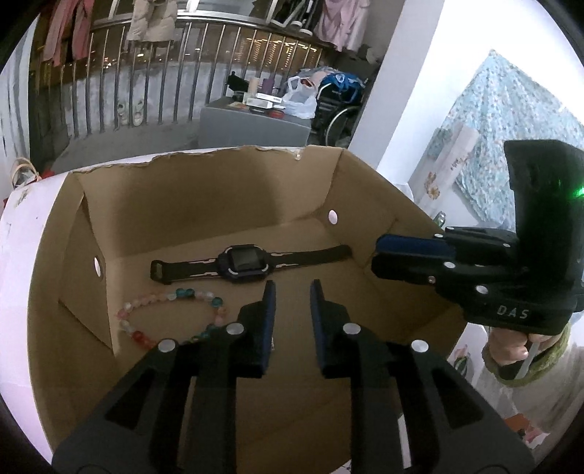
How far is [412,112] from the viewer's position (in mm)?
1003

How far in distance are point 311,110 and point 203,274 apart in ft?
3.732

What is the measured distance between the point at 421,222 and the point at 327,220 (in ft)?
0.467

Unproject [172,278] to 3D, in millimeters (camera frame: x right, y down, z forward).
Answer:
(-114, 43, 187)

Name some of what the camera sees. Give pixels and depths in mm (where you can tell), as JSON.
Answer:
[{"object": "black watch", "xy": [243, 261], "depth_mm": 215}, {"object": "bead bracelet", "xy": [175, 314]}, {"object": "open cardboard box", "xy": [55, 292]}]

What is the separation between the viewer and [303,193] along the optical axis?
275 mm

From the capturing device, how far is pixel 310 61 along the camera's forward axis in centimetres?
180.3

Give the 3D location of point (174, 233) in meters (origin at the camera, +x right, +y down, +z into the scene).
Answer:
(-0.123, 0.000, 0.209)

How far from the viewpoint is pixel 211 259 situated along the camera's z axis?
0.216 m

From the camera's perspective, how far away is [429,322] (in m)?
0.189

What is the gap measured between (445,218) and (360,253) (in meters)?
1.487

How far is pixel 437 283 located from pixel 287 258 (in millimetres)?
167

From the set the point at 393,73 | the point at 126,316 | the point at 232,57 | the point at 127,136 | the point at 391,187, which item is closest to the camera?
the point at 126,316

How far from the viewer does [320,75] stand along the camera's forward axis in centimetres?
132.1

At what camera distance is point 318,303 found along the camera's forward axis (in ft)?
0.310

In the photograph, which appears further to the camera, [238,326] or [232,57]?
[232,57]

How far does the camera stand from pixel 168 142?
137.9 cm

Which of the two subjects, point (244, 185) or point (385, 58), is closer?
point (244, 185)
